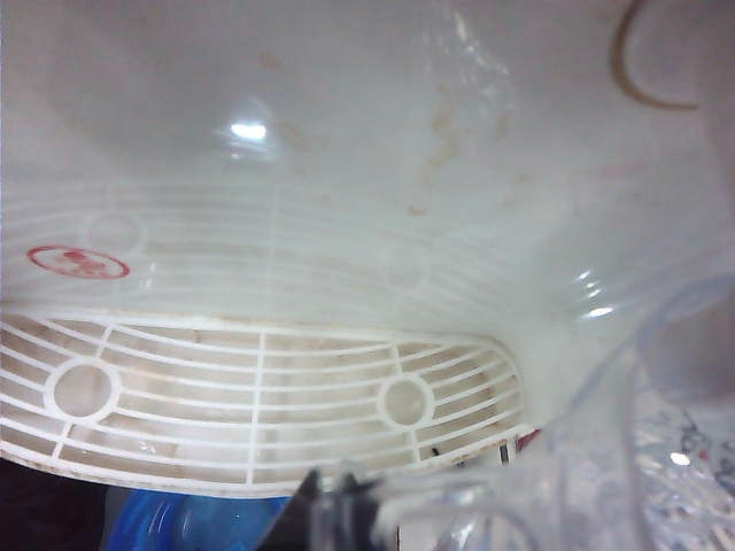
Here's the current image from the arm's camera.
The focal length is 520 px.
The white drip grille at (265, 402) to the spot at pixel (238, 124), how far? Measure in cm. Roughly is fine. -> 14 centimetres
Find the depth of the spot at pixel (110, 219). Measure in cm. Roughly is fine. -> 13 centimetres
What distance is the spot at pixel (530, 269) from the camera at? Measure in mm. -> 149 millimetres
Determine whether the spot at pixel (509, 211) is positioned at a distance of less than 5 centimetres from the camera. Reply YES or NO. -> NO
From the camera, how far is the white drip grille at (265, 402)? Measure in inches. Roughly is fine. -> 8 inches
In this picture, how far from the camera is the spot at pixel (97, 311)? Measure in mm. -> 195 millimetres
